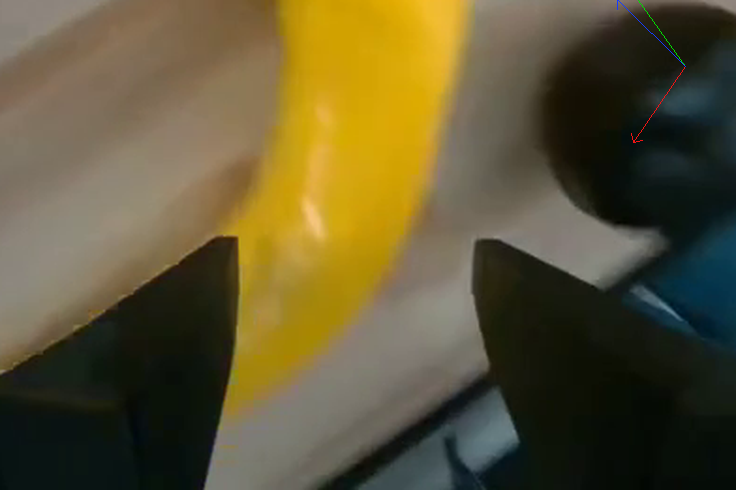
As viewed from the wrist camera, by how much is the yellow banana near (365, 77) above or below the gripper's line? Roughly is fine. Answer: Estimate: 3 cm up.
